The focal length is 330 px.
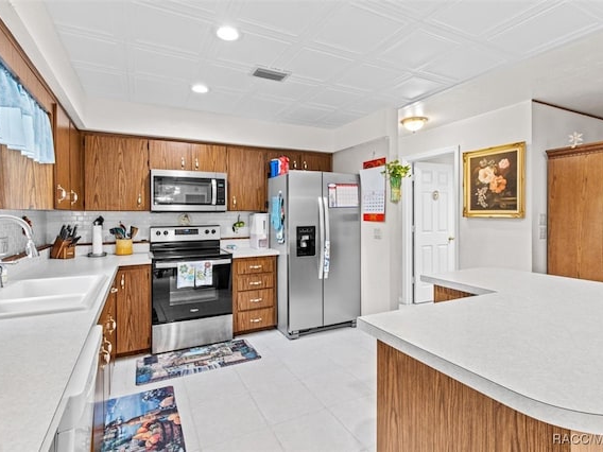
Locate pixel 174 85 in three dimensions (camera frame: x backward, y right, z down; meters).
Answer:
(-2.85, -1.12, -1.24)

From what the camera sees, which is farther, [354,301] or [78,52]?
[354,301]

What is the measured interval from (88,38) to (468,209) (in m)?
3.79

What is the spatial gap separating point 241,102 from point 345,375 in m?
2.72

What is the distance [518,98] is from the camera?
10.1 ft

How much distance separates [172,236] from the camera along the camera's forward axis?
3.62 metres

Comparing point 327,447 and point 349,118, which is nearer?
point 327,447

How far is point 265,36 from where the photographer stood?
6.88ft

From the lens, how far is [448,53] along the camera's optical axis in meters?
2.35

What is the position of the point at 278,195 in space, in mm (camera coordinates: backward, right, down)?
(-3707, -264, -344)

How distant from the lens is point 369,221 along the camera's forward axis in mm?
3815

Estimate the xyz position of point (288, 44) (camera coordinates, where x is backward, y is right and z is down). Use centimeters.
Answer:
(-219, -9, -122)

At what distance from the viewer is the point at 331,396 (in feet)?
7.78

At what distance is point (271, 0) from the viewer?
1.75m

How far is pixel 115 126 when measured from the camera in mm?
3205

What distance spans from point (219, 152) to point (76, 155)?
139cm

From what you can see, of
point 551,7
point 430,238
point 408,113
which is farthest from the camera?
point 430,238

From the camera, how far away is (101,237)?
3262 millimetres

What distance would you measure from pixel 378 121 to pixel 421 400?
122 inches

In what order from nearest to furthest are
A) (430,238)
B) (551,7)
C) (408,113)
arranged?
(551,7) → (408,113) → (430,238)

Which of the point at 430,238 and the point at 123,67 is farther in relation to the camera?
the point at 430,238

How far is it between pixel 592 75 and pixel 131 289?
14.0 ft

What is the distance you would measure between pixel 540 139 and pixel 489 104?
0.59 metres
